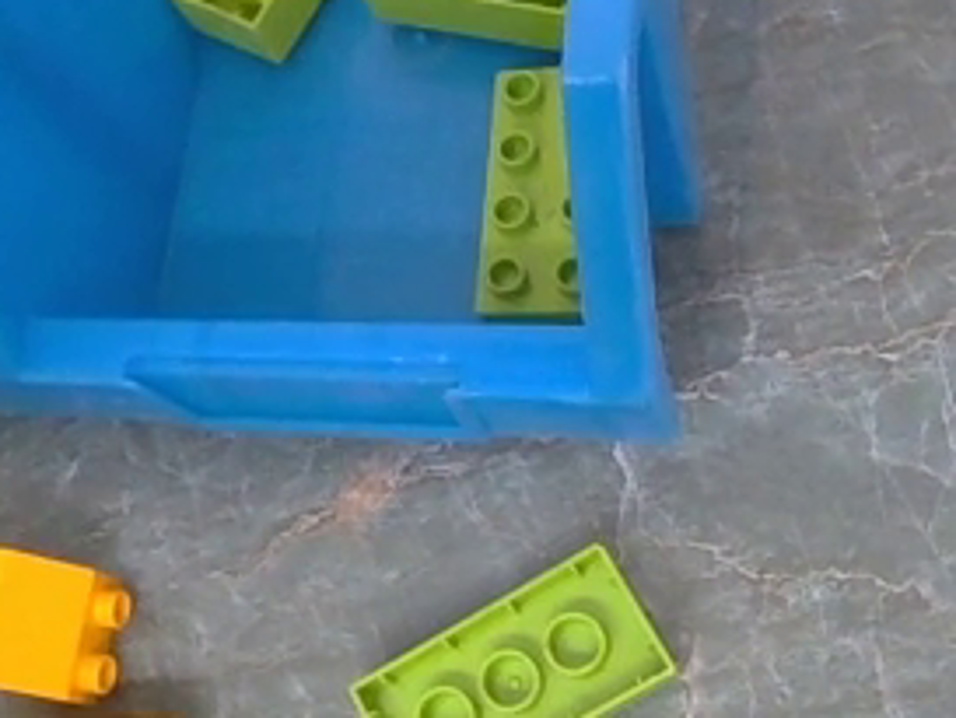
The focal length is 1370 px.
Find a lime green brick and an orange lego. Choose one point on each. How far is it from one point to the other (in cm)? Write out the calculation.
Lime green brick: pixel (509, 684), depth ≈ 29.5 cm
Orange lego: pixel (33, 621), depth ≈ 32.1 cm
Offset across the image ≈ 10.9 cm
Depth offset = 32.1 - 29.5 = 2.6 cm
Distance = √(offset across the image² + depth offset²) = √(10.9² + 2.6²) = 11.2 cm
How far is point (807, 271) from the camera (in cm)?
30.9
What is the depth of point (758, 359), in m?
0.306
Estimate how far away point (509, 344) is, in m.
0.266
